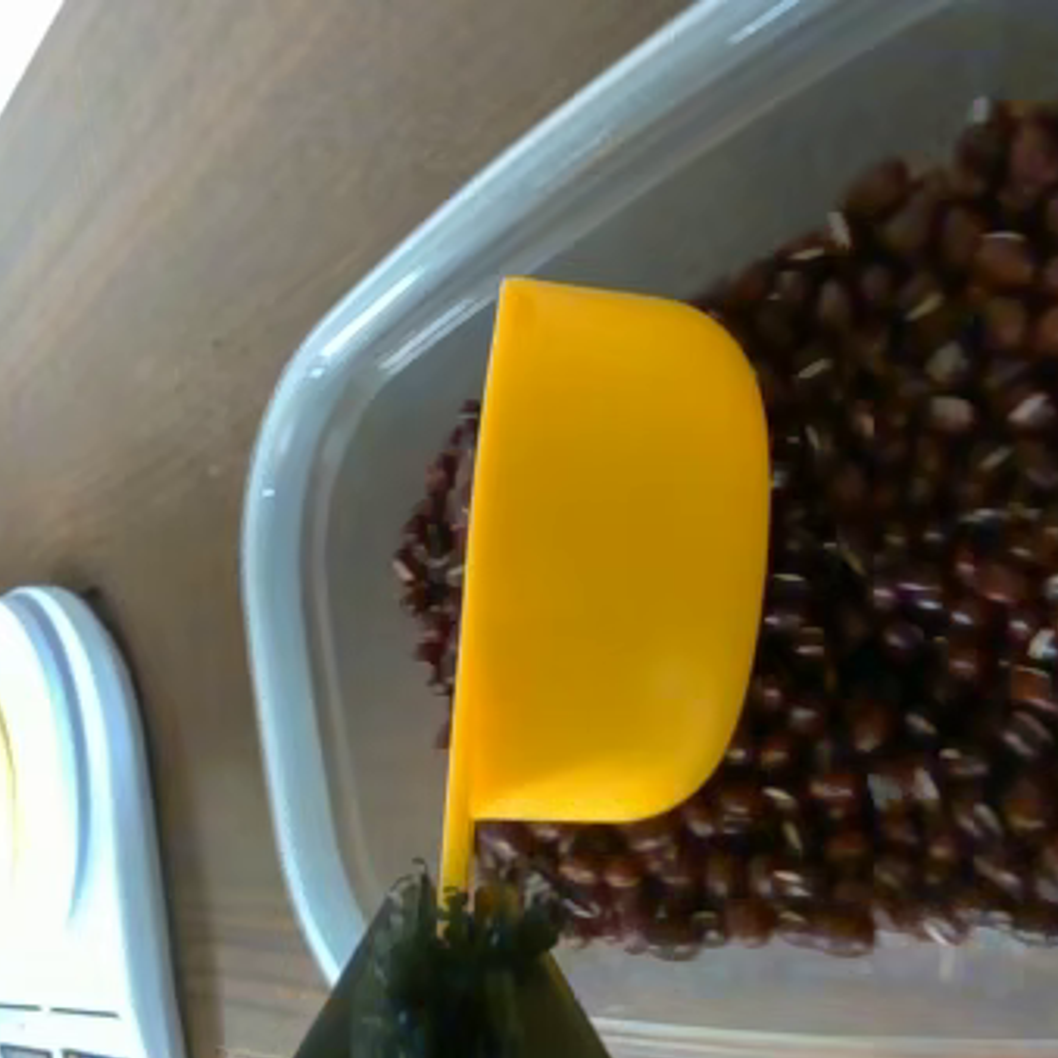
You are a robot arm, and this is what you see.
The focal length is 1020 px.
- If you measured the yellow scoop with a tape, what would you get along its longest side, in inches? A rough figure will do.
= 2
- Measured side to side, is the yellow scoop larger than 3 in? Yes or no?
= No
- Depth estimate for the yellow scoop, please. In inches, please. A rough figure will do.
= 4
